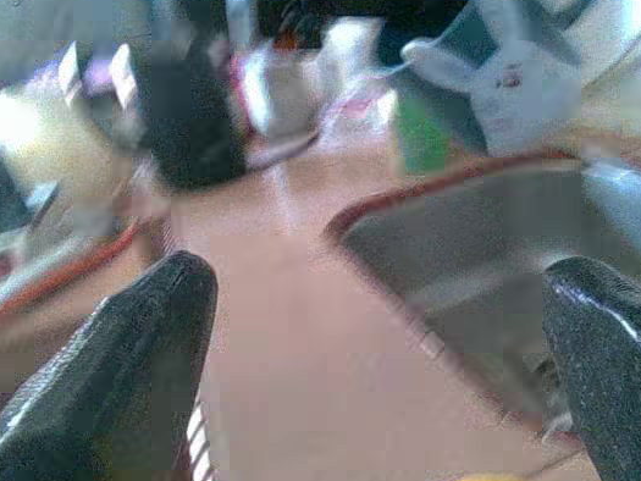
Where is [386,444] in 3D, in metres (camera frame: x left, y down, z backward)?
(-0.033, 0.103, -0.245)

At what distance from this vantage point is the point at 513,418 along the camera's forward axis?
24.0 cm

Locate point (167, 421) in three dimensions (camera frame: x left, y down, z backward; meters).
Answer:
(0.023, 0.028, -0.076)

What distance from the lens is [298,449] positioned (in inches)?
10.17

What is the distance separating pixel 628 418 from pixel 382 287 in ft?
1.055

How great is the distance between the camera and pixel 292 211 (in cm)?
59.3

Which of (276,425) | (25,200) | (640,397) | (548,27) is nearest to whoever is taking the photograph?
(640,397)

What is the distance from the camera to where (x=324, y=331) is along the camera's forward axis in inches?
13.88

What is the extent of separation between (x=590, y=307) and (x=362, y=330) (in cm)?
27.1

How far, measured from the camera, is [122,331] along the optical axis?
0.069m

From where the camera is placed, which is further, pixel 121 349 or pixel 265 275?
pixel 265 275

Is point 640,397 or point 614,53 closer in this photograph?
point 640,397

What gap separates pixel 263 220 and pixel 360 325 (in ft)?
0.904

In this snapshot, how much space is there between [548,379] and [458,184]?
0.780ft

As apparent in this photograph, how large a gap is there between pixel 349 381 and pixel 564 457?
125 millimetres

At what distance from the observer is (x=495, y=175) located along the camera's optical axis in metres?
0.587

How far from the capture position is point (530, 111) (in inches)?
9.15

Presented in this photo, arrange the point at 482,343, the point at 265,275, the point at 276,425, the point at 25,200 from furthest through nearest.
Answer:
the point at 25,200, the point at 482,343, the point at 265,275, the point at 276,425

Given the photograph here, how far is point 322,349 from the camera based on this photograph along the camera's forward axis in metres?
0.333

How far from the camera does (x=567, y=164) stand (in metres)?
0.562

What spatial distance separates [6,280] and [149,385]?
805mm

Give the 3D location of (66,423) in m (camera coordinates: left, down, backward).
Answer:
(0.028, 0.020, -0.056)

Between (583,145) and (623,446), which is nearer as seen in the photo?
(623,446)
